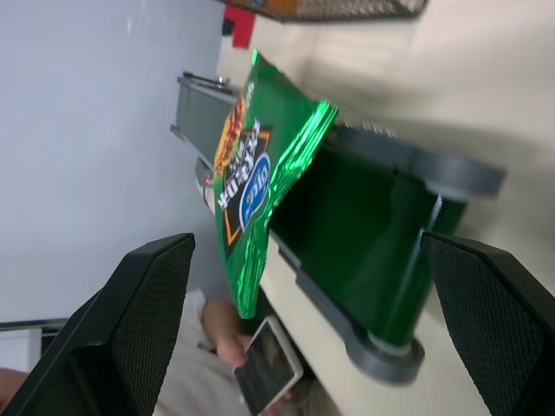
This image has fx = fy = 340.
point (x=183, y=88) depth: 0.660 m
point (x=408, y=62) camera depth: 0.251 m
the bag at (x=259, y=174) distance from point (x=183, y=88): 0.524 m
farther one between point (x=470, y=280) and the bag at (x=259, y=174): The bag at (x=259, y=174)
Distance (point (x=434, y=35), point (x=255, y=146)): 0.145 m
